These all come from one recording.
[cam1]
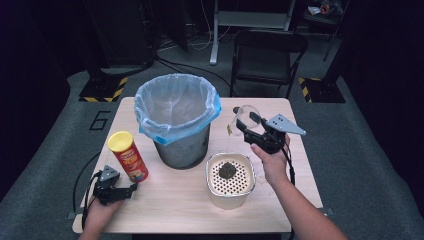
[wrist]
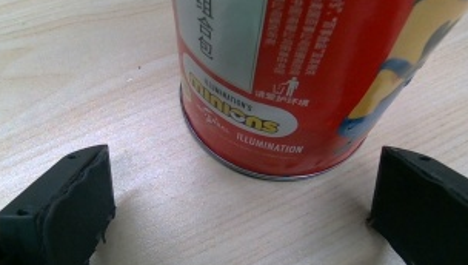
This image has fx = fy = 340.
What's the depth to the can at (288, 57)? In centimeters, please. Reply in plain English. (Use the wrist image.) Depth: 6.4 cm.
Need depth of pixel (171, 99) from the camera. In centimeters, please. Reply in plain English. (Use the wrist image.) I'd estimate 12.6 cm.
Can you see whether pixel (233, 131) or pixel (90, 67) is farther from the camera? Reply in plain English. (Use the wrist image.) pixel (90, 67)
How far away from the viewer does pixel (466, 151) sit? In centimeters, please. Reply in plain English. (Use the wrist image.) Estimated at 12.3 cm.
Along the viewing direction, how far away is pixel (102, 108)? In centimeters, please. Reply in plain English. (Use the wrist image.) 12.3 cm from the camera.
